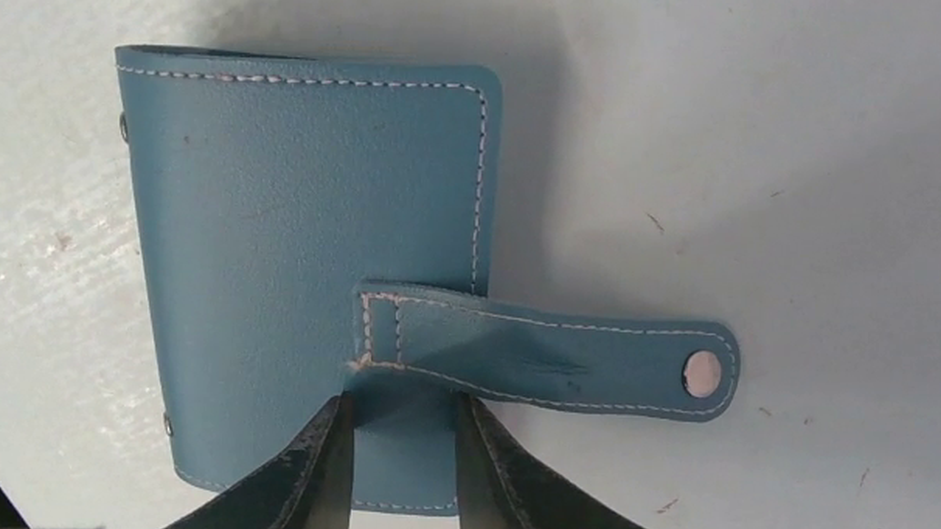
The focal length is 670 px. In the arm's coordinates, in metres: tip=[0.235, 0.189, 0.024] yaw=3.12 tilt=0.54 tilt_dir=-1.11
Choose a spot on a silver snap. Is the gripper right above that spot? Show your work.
Silver snap: at (701, 371)
Where the gripper would land: (404, 408)
Gap right in the picture ≈ 0.060 m
Gap up in the picture ≈ 0.015 m
Picture right, in the arm's axes = (cos(yaw), sin(yaw)) = (cos(3.12), sin(3.12)) = (-1.000, 0.022)
Picture up, in the arm's axes = (-sin(yaw), cos(yaw)) = (-0.022, -1.000)
Move = gap right × picture right + gap up × picture up = 0.060 × (-1.000, 0.022) + 0.015 × (-0.022, -1.000) = (-0.060, -0.014) m
Target = tip + move = (0.235, 0.189) + (-0.060, -0.014) = (0.175, 0.175) m
Distance to move = √((-0.060)² + (-0.014)²) = 0.062 m
Lined up (within 0.02 m)? 0.062 ≥ 0.02, so no
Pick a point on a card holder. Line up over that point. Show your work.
Card holder: at (291, 207)
Where the gripper would land: (404, 408)
Gap right in the picture ≈ -0.020 m
Gap up in the picture ≈ 0.046 m
Picture right, in the arm's axes = (cos(yaw), sin(yaw)) = (cos(3.12), sin(3.12)) = (-1.000, 0.022)
Picture up, in the arm's axes = (-sin(yaw), cos(yaw)) = (-0.022, -1.000)
Move = gap right × picture right + gap up × picture up = -0.020 × (-1.000, 0.022) + 0.046 × (-0.022, -1.000) = (0.019, -0.046) m
Target = tip + move = (0.235, 0.189) + (0.019, -0.046) = (0.254, 0.143) m
Distance to move = √(0.019² + (-0.046)²) = 0.050 m
Lined up before the move (within 0.02 m)? 0.050 ≥ 0.02, so no
